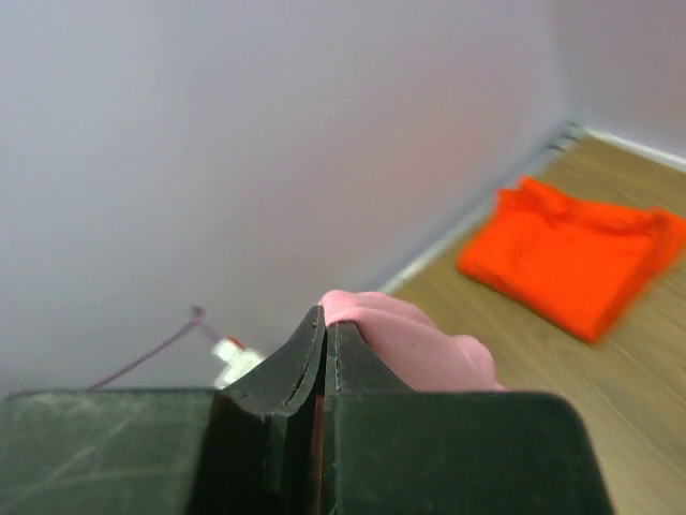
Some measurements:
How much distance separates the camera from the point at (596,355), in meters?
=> 0.513
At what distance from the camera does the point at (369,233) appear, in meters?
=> 0.726
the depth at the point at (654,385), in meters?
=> 0.466
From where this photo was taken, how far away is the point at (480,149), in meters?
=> 0.726
